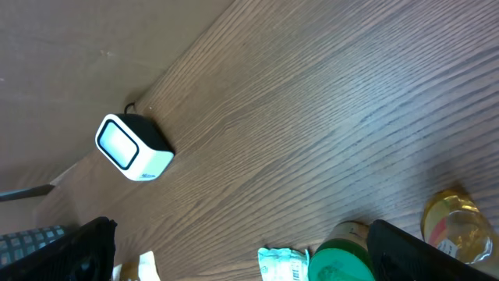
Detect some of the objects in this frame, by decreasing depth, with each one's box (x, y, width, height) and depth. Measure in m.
green lid jar: [308, 222, 67, 59]; 0.240 m
clear bottle with gold cap: [421, 190, 78, 87]; 0.210 m

